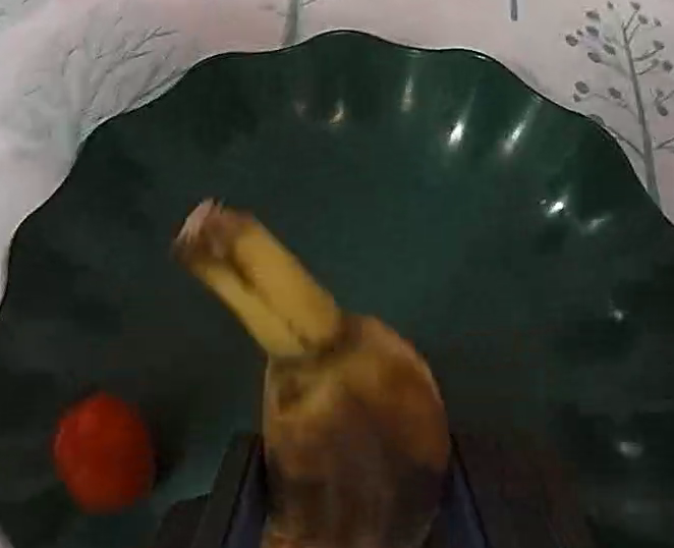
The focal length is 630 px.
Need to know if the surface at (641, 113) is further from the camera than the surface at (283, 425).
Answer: Yep
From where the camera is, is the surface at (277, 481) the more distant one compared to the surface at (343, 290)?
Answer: Nope
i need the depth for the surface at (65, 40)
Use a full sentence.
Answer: The camera sees the surface at (65, 40) at a depth of 25.7 cm.
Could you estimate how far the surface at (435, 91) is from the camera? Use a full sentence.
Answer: The surface at (435, 91) has a depth from the camera of 19.9 cm.
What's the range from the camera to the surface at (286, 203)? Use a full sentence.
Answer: In camera coordinates, the surface at (286, 203) has a depth of 21.1 cm.
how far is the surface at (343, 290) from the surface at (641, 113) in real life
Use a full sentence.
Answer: The actual distance between the surface at (641, 113) and the surface at (343, 290) is close to 13.0 cm.
